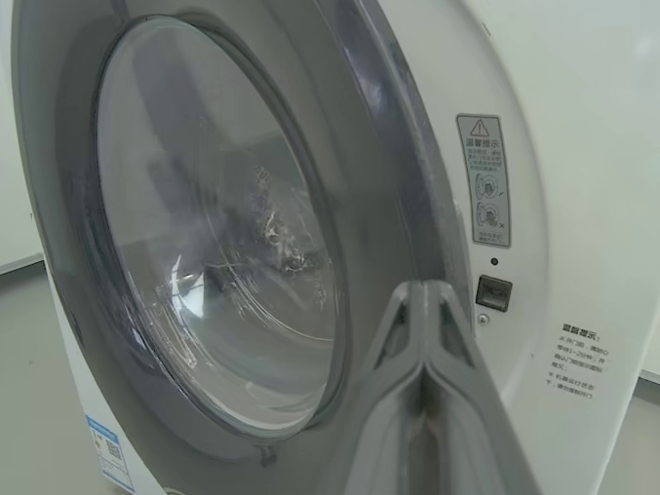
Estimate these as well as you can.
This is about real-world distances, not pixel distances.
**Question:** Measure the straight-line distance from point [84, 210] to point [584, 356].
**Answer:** about 40.6 cm

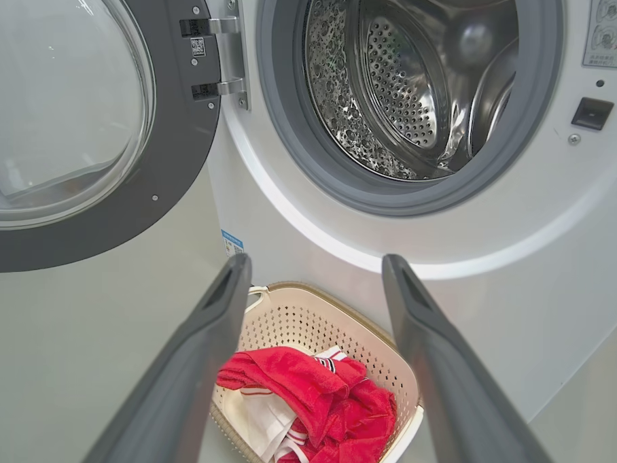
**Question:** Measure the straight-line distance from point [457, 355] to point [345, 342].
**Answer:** about 45.8 cm

